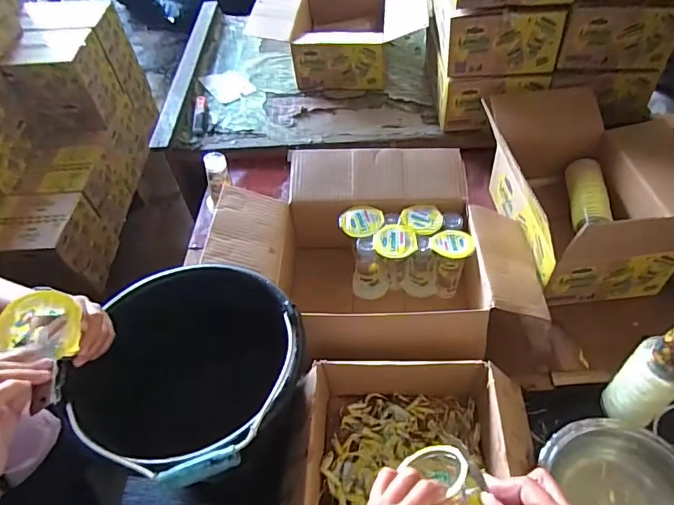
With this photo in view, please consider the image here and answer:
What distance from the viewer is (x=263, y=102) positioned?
125.9 cm

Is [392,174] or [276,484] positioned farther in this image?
[392,174]

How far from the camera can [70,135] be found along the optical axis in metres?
1.873

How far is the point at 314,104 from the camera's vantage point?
121.4 centimetres

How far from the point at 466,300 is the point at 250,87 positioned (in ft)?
2.757

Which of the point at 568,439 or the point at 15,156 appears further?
the point at 15,156

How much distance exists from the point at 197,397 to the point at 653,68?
1.108m

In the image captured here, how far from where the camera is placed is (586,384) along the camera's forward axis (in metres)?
0.756

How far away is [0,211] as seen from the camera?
1499 mm

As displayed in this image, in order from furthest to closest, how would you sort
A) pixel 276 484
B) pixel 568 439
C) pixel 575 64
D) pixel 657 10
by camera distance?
pixel 575 64 → pixel 657 10 → pixel 276 484 → pixel 568 439

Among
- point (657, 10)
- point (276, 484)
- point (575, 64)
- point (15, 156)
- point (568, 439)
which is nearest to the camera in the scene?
point (568, 439)

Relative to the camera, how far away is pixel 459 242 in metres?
0.796

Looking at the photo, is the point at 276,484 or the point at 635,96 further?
the point at 635,96

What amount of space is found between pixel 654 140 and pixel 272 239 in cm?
81.7

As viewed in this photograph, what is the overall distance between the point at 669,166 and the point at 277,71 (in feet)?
3.271

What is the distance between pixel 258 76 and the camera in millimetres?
1326

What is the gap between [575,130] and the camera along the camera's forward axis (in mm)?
959

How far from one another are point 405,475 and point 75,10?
2.145 m

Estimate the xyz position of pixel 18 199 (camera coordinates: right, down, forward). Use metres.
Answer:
(-0.956, -0.160, 1.507)

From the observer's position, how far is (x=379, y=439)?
2.289ft

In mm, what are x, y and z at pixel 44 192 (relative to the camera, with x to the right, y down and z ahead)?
(-882, -182, 1510)

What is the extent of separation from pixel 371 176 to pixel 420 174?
0.311 feet

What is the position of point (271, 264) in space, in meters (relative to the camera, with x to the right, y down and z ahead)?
(-0.106, 0.020, 0.785)
